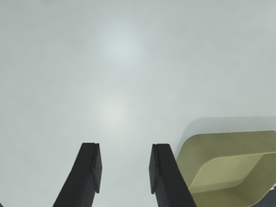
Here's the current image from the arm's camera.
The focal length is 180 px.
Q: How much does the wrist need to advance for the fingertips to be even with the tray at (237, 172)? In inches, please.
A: About 5.7 in.
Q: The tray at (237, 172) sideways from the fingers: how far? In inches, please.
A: Should be 9.3 in to the right.
